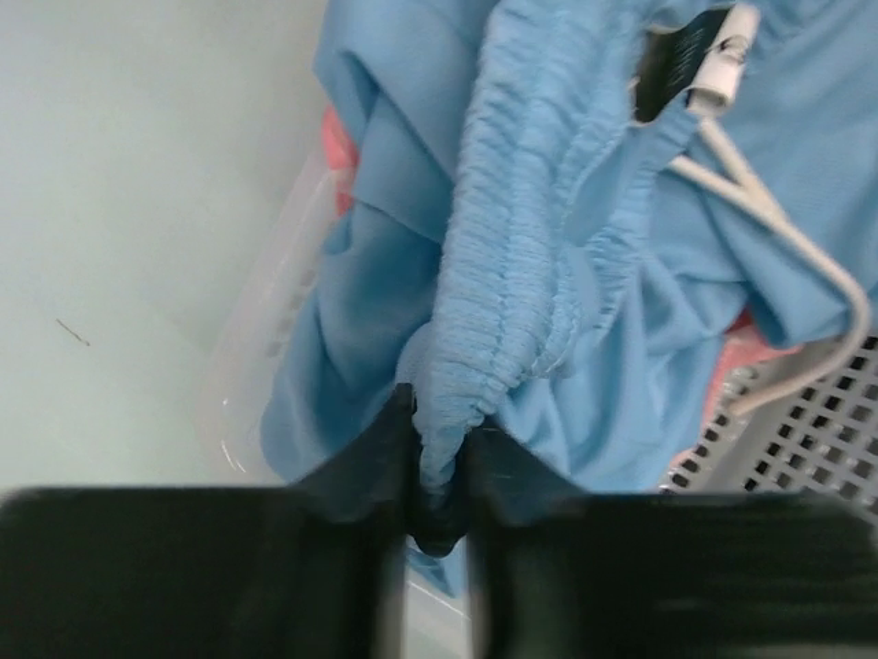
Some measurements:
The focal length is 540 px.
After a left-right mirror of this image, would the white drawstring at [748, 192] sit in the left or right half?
left
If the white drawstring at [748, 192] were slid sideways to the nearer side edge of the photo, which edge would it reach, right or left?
right
